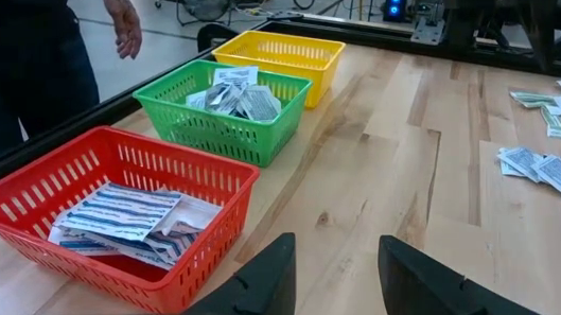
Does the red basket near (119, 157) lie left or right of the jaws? Left.
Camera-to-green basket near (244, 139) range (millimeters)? 319 millimeters.
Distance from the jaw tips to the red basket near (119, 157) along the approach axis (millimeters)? 184 millimeters.
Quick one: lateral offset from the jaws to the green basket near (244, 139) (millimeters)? 71 millimeters left.
